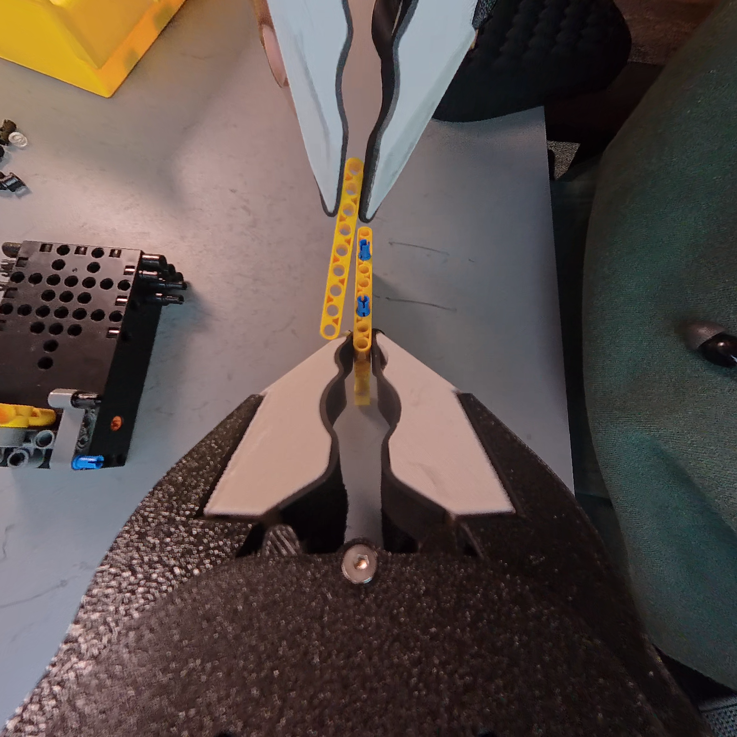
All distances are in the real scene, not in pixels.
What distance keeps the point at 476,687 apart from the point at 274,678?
26 mm

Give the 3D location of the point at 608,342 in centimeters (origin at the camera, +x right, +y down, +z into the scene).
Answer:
(11.5, -1.2, 14.8)

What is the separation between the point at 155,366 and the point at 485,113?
0.27 m

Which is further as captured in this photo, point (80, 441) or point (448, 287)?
point (448, 287)

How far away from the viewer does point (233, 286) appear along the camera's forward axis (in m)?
0.18

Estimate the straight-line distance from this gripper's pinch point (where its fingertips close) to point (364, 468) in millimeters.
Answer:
66

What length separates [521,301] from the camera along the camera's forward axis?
0.615ft

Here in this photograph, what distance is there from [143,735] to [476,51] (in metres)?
0.32

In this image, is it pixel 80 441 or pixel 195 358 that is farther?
pixel 195 358

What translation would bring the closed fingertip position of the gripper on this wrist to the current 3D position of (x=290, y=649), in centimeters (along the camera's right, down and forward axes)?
(-1.1, 5.3, -11.0)

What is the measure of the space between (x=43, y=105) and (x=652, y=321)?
0.37 m

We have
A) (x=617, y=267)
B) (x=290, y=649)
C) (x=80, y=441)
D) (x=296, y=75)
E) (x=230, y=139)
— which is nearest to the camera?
(x=290, y=649)

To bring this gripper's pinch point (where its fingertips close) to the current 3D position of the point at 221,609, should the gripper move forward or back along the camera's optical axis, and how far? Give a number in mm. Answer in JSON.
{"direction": "back", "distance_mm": 106}

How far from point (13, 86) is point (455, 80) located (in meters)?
0.28

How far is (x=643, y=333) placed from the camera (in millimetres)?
139

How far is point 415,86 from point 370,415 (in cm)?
13.5

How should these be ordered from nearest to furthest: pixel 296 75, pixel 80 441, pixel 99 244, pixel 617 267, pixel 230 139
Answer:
pixel 296 75 → pixel 80 441 → pixel 617 267 → pixel 99 244 → pixel 230 139

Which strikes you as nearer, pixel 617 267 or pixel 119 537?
pixel 119 537

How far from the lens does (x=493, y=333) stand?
18.2 centimetres

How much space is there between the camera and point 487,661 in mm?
42

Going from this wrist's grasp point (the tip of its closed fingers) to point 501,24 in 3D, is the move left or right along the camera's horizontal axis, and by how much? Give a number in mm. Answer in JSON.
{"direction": "right", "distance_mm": 91}

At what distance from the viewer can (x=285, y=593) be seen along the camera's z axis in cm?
4.9

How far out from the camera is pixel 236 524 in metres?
0.06

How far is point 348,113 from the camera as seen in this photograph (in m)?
0.21

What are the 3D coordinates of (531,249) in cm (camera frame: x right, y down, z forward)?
(10.3, -7.5, 19.6)

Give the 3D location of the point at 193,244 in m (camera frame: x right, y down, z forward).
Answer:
(-0.103, -0.073, 0.182)

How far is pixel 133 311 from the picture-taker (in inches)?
5.91
